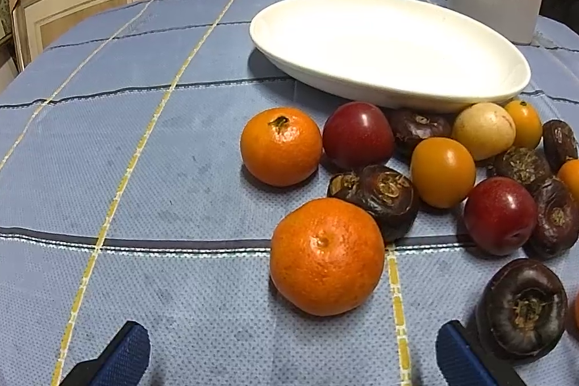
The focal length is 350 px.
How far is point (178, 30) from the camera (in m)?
0.378
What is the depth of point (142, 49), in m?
0.347
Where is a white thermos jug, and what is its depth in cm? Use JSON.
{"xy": [510, 0], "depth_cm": 31.7}
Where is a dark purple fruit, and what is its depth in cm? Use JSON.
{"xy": [523, 306], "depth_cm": 11.8}
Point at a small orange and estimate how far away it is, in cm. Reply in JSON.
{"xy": [327, 260], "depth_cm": 12.4}
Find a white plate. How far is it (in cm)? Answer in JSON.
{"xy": [380, 49], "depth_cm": 30.2}
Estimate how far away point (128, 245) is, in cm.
17.6
